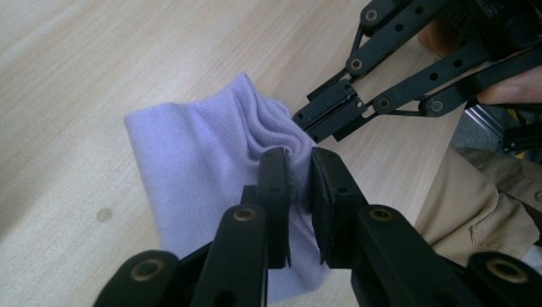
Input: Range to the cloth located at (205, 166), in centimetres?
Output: 12.0 centimetres.
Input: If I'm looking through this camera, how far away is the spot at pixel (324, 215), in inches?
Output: 3.2 inches.
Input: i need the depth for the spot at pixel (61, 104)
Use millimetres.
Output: 129 millimetres.
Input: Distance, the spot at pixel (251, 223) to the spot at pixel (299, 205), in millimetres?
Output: 43 millimetres.
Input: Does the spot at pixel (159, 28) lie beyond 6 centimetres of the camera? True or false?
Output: True.
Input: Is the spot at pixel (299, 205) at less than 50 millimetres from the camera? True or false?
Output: False.
